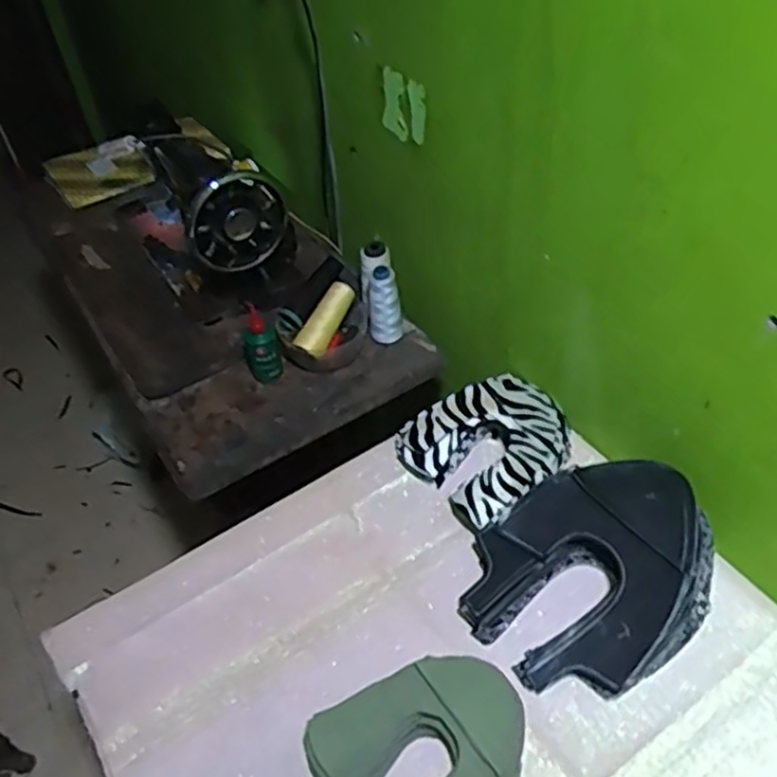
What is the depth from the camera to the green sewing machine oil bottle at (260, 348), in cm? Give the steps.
Edges: (250, 303), (269, 383)
Actual size parallel to the image plane ≈ 10.7 cm
Size in pixels = √((269 − 250)² + (383 − 303)²) = 82 px
Focal length ≈ 740 px
Distance from the camera = focal length × actual size ÷ size in pixels = 740 × 10.7 ÷ 82 = 96.6 cm
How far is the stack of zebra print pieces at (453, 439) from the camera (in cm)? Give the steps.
Edges: (422, 480), (538, 387)
Actual size parallel to the image plane ≈ 17.0 cm
Size in pixels = √((538 − 422)² + (480 − 387)²) = 149 px
Distance from the camera = focal length × actual size ÷ size in pixels = 740 × 17.0 ÷ 149 = 84.4 cm
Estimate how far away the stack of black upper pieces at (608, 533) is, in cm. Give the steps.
Edges: (461, 595), (710, 594)
Actual size parallel to the image plane ≈ 24.0 cm
Size in pixels = √((710 − 461)² + (595 − 594)²) = 249 px
Distance from the camera = focal length × actual size ÷ size in pixels = 740 × 24.0 ÷ 249 = 71.3 cm
